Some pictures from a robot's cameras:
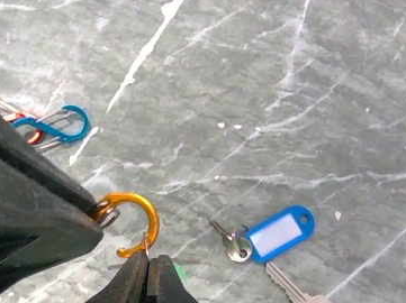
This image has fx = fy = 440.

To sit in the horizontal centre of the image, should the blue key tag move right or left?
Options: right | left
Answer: left
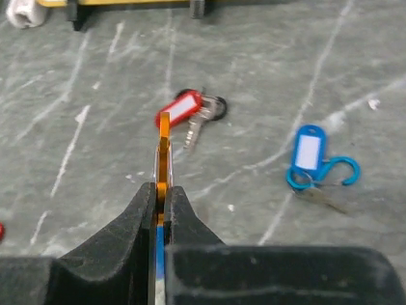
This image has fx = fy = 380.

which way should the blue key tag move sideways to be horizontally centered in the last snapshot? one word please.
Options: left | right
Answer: left
